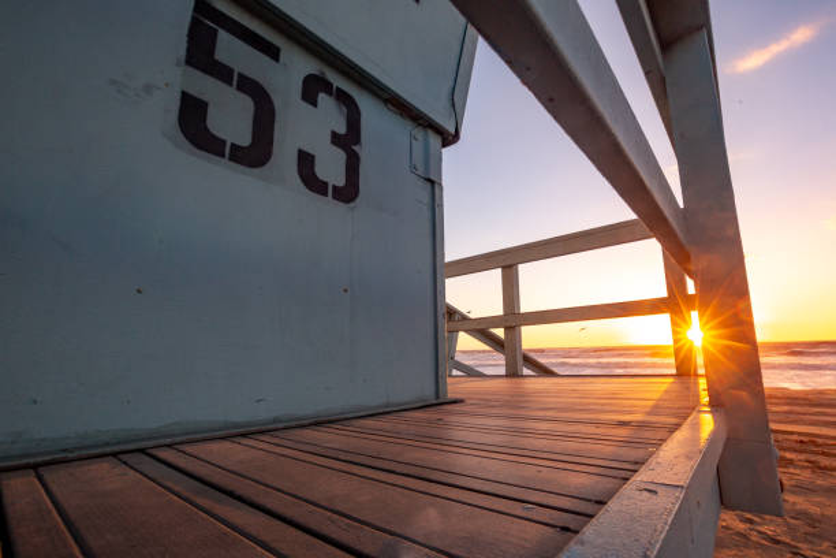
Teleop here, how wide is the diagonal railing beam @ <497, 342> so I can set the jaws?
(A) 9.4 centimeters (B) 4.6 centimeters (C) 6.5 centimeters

(A)

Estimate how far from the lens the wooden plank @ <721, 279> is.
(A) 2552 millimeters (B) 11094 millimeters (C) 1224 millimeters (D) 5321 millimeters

(C)

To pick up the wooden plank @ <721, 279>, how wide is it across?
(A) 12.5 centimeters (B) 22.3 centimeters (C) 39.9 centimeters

(A)

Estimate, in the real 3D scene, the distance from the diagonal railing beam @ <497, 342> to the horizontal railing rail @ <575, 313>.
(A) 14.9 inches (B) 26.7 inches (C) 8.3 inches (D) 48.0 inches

(B)

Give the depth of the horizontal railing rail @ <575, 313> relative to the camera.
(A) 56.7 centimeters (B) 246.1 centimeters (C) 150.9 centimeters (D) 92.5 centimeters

(B)

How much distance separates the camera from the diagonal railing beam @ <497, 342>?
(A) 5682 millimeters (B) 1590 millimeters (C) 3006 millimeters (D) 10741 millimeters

(C)

